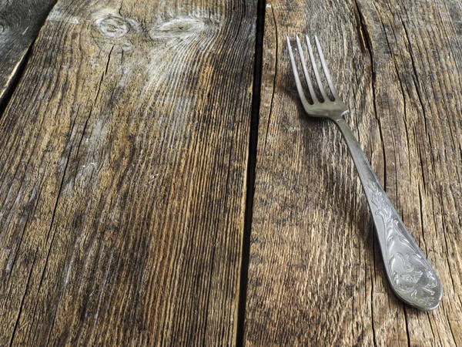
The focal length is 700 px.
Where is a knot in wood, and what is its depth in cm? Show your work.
Pixel: (178, 28)
Edge pixels: (149, 33), (205, 23)
Size in pixels = sqrt((205 - 149)^2 + (33 - 23)^2) = 57 px
Physical size: about 4.2 cm
Distance from the camera = focal length * physical size / size in pixels = 700 * 4.2 / 57 = 51.6 cm
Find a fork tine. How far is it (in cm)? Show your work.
Pixel: (296, 76)
Edge pixels: (287, 37), (305, 109)
Size in pixels = sqrt((305 - 287)^2 + (109 - 37)^2) = 74 px
Physical size: about 4.7 cm
Distance from the camera = focal length * physical size / size in pixels = 700 * 4.7 / 74 = 44.5 cm
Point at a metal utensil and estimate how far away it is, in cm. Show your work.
Pixel: (382, 210)
Edge pixels: (296, 36), (430, 309)
Size in pixels = sqrt((430 - 296)^2 + (309 - 36)^2) = 304 px
Physical size: about 16.4 cm
Distance from the camera = focal length * physical size / size in pixels = 700 * 16.4 / 304 = 37.8 cm
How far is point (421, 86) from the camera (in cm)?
47.1
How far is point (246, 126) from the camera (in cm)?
44.6
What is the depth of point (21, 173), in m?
0.419
